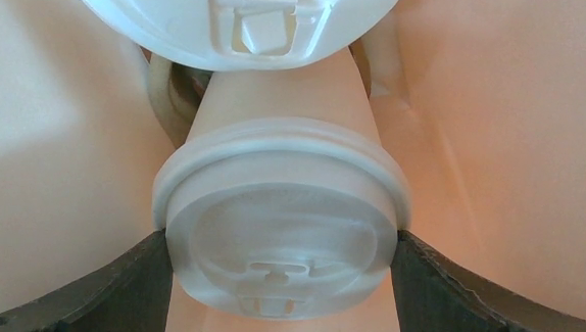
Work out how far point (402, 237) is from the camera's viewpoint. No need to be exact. 14 centimeters
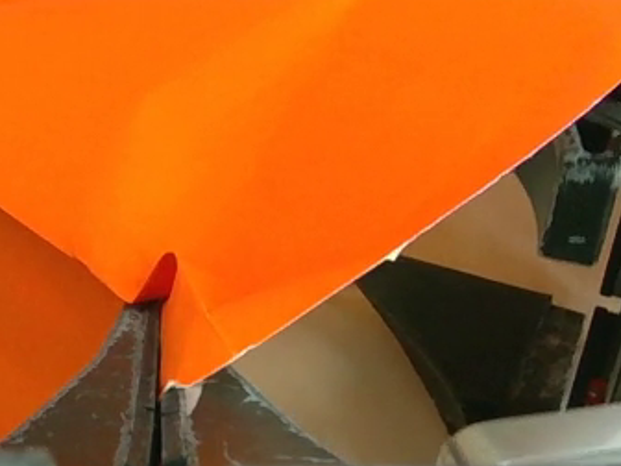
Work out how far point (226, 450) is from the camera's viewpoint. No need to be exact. 8 centimeters
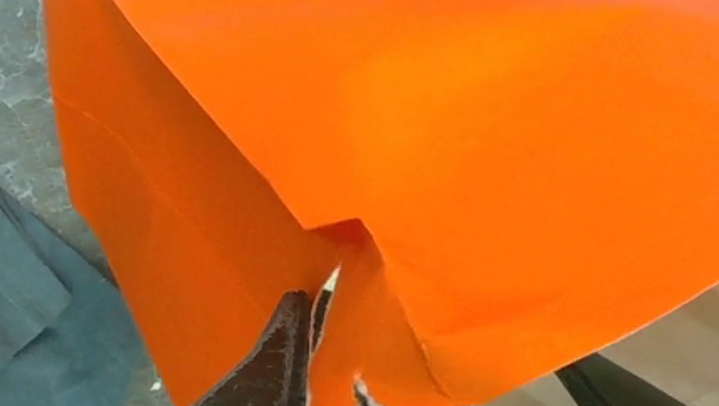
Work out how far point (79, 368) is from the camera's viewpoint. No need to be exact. 30 centimeters
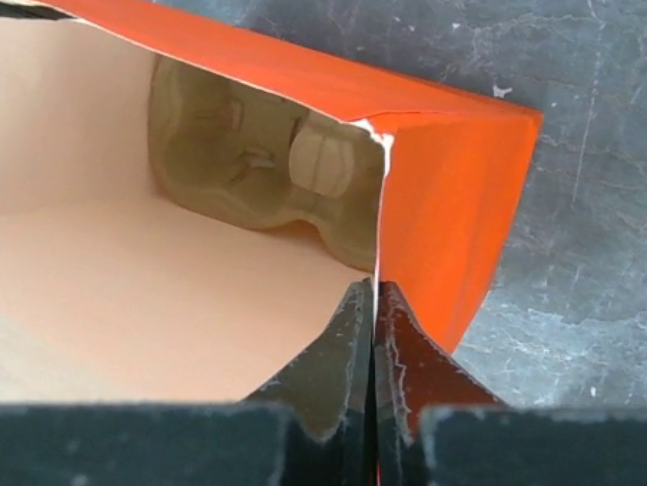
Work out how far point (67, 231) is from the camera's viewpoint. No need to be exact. 31 centimeters
